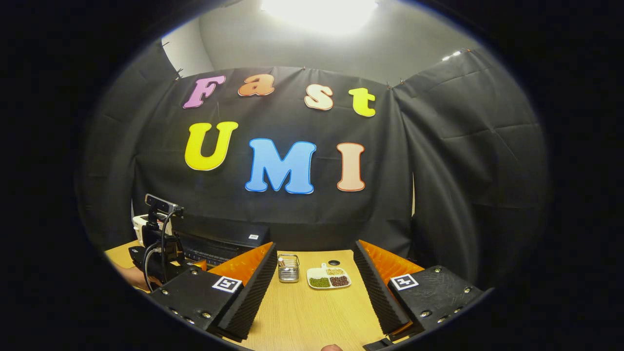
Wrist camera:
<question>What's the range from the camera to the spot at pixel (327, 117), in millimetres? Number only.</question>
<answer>849</answer>
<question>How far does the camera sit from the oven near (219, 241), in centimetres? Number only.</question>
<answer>38.3</answer>
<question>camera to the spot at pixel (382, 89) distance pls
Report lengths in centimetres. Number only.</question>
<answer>99.1</answer>
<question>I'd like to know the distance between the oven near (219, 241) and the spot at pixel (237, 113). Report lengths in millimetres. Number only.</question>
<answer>776</answer>
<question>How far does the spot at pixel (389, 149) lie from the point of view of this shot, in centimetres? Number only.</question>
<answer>87.6</answer>
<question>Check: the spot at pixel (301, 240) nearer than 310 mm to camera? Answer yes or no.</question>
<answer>No</answer>
